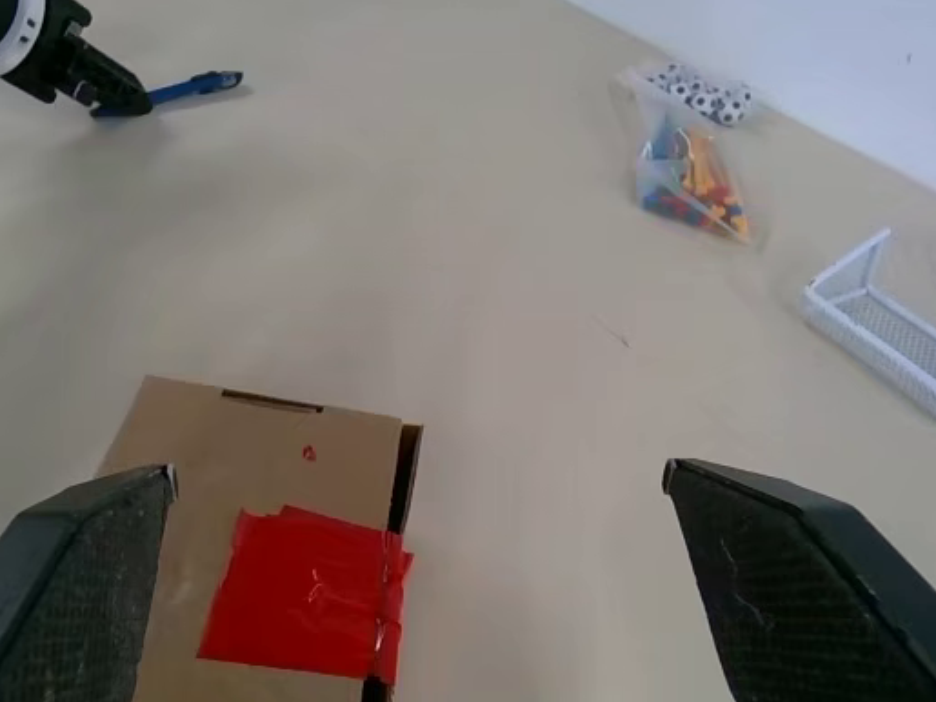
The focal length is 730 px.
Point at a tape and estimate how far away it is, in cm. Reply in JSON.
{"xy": [302, 591], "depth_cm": 19.5}
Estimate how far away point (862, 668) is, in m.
0.063
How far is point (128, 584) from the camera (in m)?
0.085
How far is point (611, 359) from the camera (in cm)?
38.2
